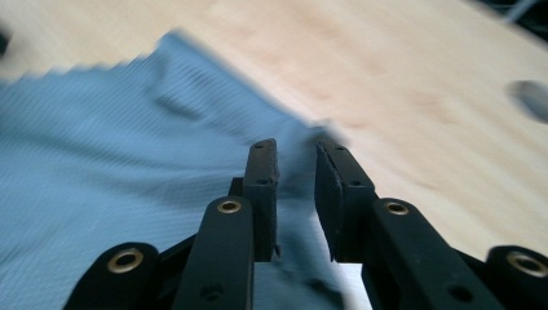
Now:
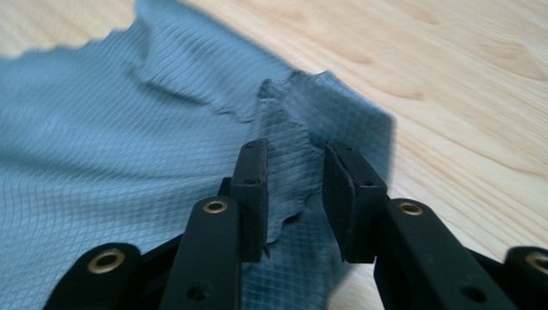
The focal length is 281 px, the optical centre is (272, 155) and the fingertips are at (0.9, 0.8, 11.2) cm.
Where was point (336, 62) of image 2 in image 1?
[301, 97]
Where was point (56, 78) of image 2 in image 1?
[93, 90]
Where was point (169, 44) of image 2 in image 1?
[179, 73]
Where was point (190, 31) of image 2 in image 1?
[195, 66]
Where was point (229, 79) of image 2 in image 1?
[218, 104]
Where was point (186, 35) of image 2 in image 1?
[192, 68]
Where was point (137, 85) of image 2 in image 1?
[152, 100]
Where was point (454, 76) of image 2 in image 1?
[388, 114]
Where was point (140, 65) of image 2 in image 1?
[155, 86]
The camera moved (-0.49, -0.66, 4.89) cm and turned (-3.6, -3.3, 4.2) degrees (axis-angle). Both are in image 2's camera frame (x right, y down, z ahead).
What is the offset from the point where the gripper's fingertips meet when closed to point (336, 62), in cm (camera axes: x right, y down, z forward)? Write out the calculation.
Same point in image 1: (301, 97)
Lens distortion: small
Corrected for the turn = (301, 97) rotated by (3.6, 3.3, -4.2) degrees = (313, 75)
Disparity in x = 313 - 336 = -23 px
Pixels from centre = 313 - 272 = 41 px
Depth = (focal length * move right - pixels from centre * move ahead) / disparity = (281 * (-0.49) - 41 * 4.89) / (-23) = (-137.69 - 200.49) / (-23) = -338.18 / (-23) = 14.7 cm
Right of the camera = (x - centre x) * depth / focal length = (336 - 272) * 14.7 / 281 = 3.3 cm
Down from the camera = (y - centre y) * depth / focal length = (62 - 155) * 14.7 / 281 = -4.9 cm
From the fingertips = (right, down, depth) - fingertips = (3.3, -4.9, 14.7) - (0.9, 0.8, 11.2) = (2.4, -5.7, 3.5) cm
Between the fingers? no
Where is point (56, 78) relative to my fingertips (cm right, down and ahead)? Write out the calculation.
Same point in image 1: (93, 90)
Lens distortion: small
Corrected for the turn = (93, 90) rotated by (3.6, 3.3, -4.2) degrees = (108, 86)
Disparity in x = 108 - 56 = 52 px
Pixels from centre = 108 - 272 = -164 px
Depth = (focal length * move right - pixels from centre * move ahead) / disparity = (281 * (-0.49) - (-164) * 4.89) / 52 = (-137.69 - (-801.96)) / 52 = 664.27 / 52 = 12.8 cm
Right of the camera ~ -10.0 cm
Down from the camera ~ -3.6 cm
From the fingertips = (right, down, depth) - fingertips = (-10.0, -3.6, 12.8) - (0.9, 0.8, 11.2) = (-10.9, -4.4, 1.6) cm
Between the fingers? no
